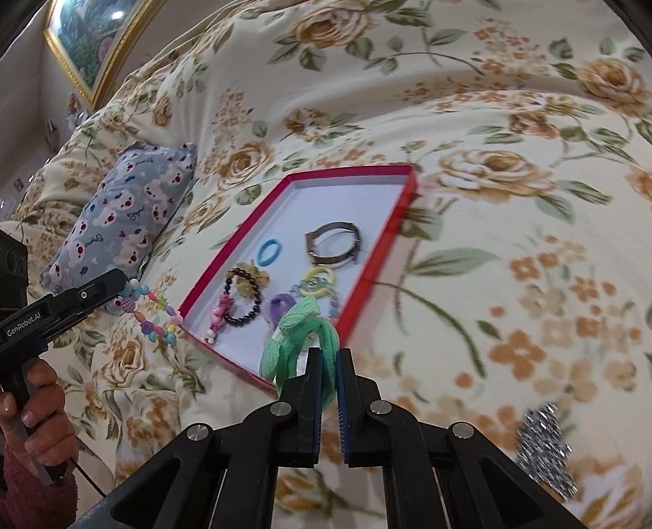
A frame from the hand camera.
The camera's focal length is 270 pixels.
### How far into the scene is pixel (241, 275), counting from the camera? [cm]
29 cm.

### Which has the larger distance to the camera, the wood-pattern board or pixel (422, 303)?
The camera can't see the wood-pattern board from here.

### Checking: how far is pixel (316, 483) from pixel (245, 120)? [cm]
69 cm.

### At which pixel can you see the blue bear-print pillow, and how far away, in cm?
(132, 213), 59 cm

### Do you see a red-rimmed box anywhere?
Yep.

